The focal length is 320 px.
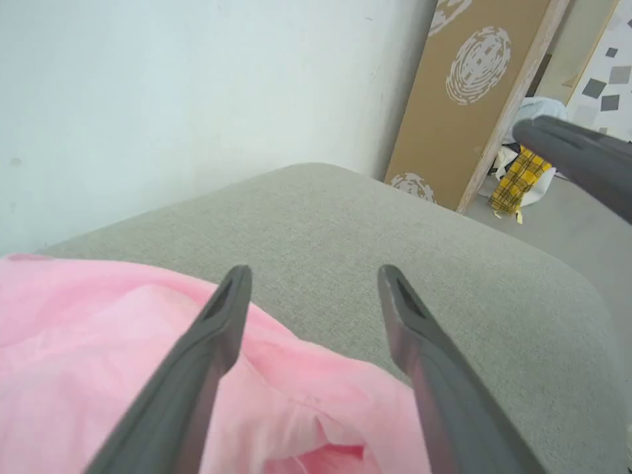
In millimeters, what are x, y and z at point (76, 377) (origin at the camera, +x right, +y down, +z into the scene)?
(-119, 70, 164)

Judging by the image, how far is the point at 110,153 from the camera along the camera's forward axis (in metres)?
0.426

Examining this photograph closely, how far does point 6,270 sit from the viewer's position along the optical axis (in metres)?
0.196

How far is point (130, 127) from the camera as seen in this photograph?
1.408ft

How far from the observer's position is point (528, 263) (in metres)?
0.386

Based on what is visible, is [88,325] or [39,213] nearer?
[88,325]

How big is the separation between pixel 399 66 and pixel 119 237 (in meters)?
0.846

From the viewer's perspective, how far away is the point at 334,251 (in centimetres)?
33.5

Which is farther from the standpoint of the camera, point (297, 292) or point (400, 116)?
point (400, 116)

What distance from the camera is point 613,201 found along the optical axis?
0.120 meters

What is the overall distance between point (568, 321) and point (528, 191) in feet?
3.639

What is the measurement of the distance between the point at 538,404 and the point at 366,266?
0.561 ft

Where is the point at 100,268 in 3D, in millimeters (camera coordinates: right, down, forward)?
(-134, 20, 207)

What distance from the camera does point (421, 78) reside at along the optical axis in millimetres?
837

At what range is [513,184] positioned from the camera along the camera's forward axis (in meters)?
1.242

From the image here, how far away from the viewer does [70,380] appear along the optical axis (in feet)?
0.537

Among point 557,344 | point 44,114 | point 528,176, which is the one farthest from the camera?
point 528,176

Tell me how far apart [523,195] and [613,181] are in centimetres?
131.7

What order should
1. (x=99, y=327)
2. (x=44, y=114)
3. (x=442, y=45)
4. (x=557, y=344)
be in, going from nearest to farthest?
(x=99, y=327), (x=557, y=344), (x=44, y=114), (x=442, y=45)

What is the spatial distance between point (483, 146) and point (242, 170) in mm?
600

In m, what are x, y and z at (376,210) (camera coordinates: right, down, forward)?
(0.081, -0.035, 0.438)

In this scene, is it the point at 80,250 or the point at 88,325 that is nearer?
the point at 88,325

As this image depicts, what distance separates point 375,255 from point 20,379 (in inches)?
10.98
